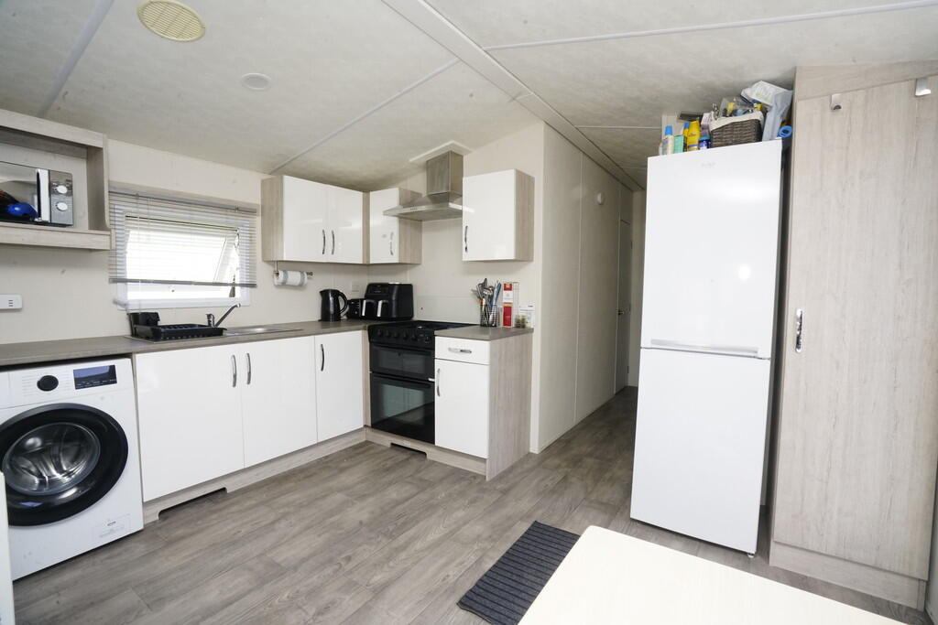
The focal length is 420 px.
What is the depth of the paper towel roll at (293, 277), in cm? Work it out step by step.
Edge pixels: (273, 277), (308, 279)
True span ≈ 26.8 cm
Span in the image = √((308 - 273)² + (279 - 277)²) = 35 px
Distance from the camera = focal length · true span / span in the image = 420 · 26.8 / 35 = 321.6 cm
